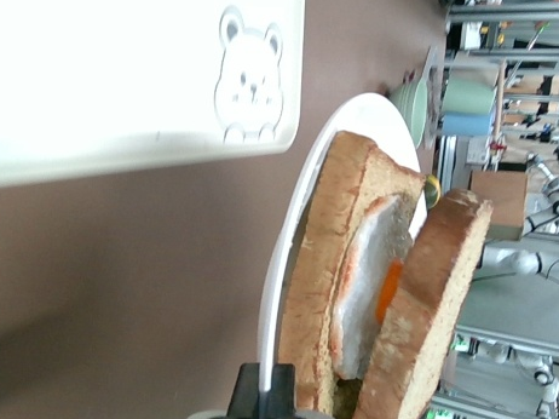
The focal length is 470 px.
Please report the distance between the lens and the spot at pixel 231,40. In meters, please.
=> 0.359 m
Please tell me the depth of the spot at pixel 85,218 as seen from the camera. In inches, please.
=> 10.2 in
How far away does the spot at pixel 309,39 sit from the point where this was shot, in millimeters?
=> 487 mm
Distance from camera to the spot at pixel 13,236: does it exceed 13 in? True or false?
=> False
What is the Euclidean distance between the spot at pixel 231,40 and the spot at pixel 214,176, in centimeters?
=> 10.4 cm
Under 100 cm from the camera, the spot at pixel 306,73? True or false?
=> True
